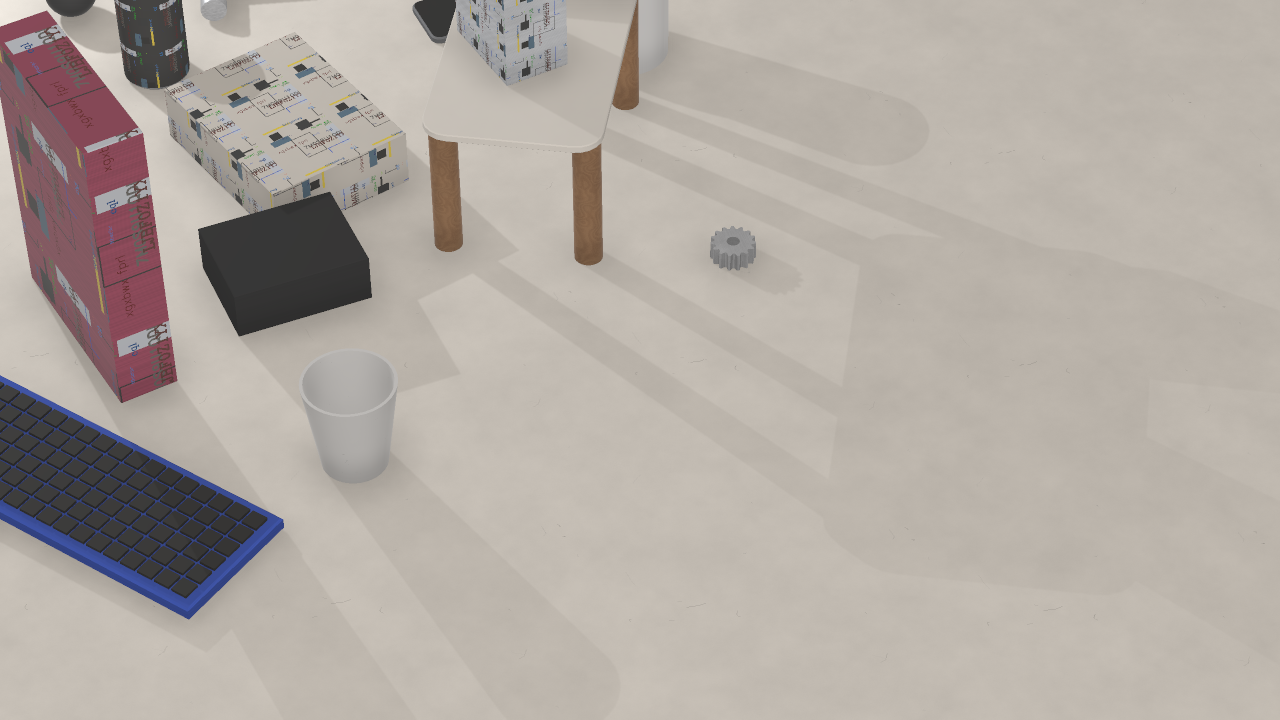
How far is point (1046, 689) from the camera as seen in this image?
2.731 meters

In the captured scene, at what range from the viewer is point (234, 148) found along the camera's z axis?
3.151 metres

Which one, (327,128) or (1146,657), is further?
(327,128)

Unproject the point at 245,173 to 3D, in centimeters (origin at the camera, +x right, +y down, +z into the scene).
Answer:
(-37.6, -17.8, 313.6)

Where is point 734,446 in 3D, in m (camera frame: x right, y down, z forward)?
(0.084, 0.077, 2.940)

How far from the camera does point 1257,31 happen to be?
11.075 ft

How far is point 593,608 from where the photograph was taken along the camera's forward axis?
279.9cm

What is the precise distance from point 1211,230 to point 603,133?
60.2 centimetres

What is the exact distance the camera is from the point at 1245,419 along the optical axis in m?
2.963

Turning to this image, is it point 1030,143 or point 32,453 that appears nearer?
point 32,453

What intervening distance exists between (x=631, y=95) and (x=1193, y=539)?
76.9cm

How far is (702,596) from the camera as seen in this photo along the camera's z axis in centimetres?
280.8

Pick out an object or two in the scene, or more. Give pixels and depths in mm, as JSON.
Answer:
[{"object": "box", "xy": [285, 263], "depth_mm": 3045}]

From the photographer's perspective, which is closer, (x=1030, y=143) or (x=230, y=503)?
(x=230, y=503)

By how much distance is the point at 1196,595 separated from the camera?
2.807 m

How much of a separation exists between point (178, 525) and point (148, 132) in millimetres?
563

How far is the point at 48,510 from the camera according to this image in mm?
2862

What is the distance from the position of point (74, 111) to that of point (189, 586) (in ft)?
1.375
